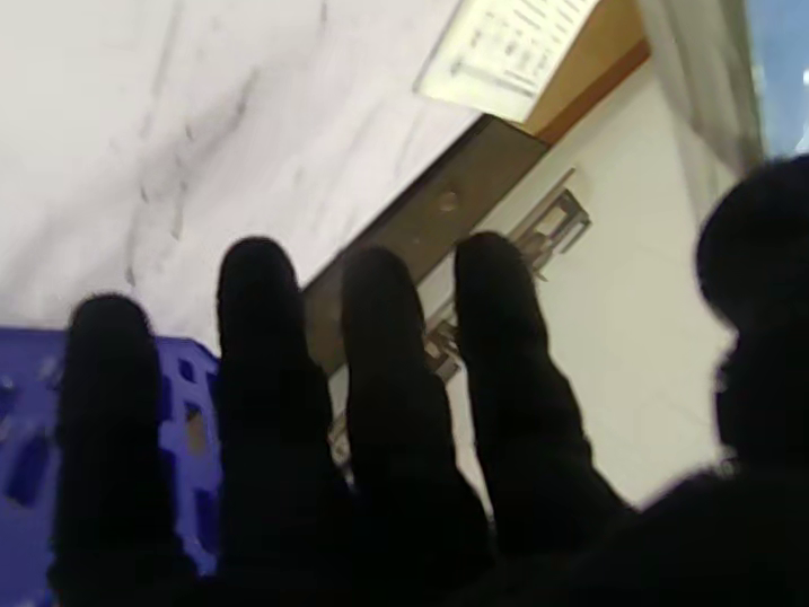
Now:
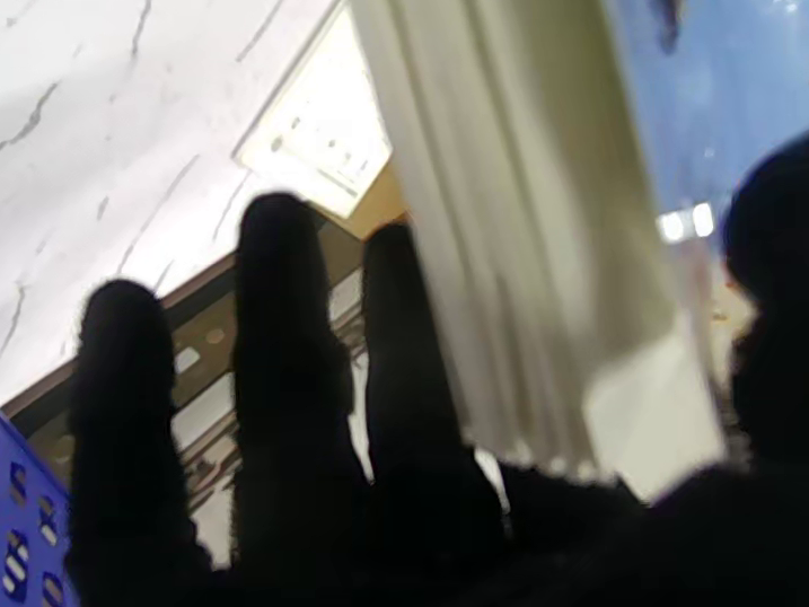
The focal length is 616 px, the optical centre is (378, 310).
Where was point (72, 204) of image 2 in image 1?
[275, 178]
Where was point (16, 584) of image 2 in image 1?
hidden
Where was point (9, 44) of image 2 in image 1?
[216, 45]
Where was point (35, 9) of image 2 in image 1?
[236, 3]
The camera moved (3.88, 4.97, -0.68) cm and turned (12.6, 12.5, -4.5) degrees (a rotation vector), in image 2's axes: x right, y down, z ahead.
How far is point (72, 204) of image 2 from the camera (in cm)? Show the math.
Match in image 1: (275, 178)
Lens distortion: small
Corrected for the turn = (275, 178) rotated by (-12.6, -12.5, 4.5) degrees = (139, 299)
Shift in y = 299 - 204 = 95 px
Pixels from centre = 299 - 310 = -11 px
Depth = (focal length * move down - pixels from centre * move ahead) / shift = (616 * 4.97 - (-11) * (-0.68)) / 95 = (3061.52 - 7.48) / 95 = 3054.04 / 95 = 32.1 cm
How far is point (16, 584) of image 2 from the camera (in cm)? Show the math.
Match in image 1: hidden, so can't triangulate
Depth ~ 21.6 cm
